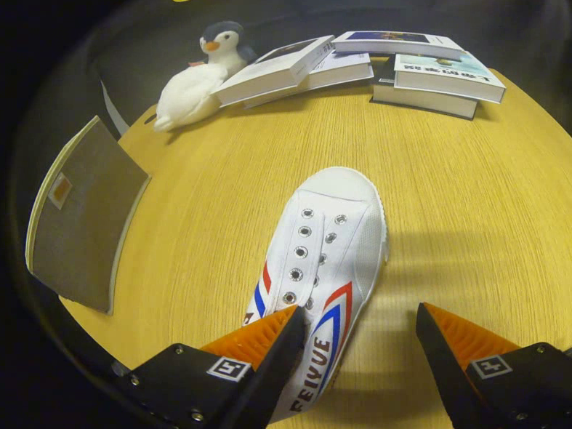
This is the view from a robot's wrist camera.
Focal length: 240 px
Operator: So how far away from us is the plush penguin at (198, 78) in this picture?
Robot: 0.374m
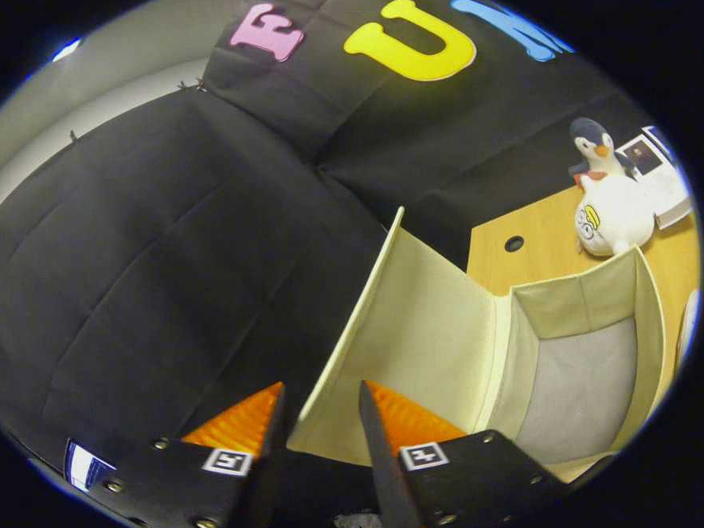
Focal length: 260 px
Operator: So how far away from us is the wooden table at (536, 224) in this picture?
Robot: 0.566m
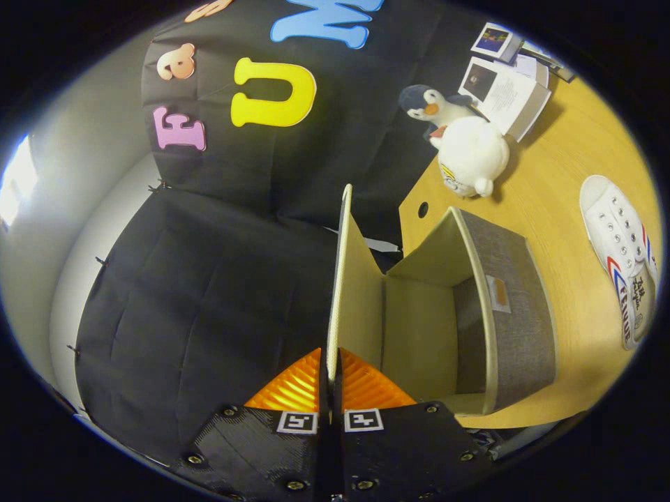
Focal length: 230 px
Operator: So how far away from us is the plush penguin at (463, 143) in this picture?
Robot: 0.330m
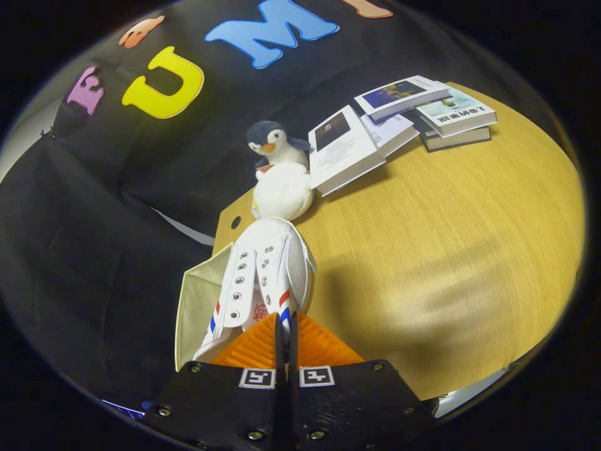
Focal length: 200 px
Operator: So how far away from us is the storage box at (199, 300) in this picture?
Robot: 0.389m
